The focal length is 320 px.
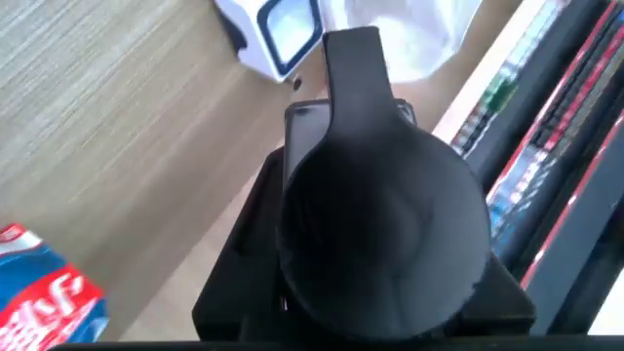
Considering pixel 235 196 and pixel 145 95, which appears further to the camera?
pixel 235 196

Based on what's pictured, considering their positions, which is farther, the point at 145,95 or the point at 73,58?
the point at 145,95

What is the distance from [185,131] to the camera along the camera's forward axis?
38.8 cm

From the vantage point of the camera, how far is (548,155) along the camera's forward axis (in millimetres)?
548

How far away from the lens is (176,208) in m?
0.465

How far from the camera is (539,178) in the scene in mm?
543

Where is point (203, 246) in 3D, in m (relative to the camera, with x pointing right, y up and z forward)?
(-0.191, -0.127, 0.559)

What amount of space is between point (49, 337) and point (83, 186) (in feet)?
0.473

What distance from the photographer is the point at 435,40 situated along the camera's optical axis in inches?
18.44

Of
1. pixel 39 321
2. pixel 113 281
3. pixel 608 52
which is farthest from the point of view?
pixel 608 52

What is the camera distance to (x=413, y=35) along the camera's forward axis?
48.4cm

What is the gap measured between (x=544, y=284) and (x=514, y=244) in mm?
70

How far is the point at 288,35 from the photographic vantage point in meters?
0.344

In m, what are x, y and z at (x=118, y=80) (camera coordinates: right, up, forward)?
(-0.173, 0.083, 0.282)

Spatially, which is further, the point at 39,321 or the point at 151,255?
the point at 151,255

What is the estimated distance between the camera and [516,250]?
1.738 feet

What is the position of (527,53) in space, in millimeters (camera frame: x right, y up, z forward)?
(404, 227, 597)

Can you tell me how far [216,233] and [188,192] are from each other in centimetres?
12.4

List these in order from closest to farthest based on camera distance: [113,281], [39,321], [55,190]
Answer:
[39,321] < [55,190] < [113,281]

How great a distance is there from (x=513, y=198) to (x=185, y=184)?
530mm

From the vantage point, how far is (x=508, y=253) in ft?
1.743

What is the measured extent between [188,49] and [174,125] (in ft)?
0.294
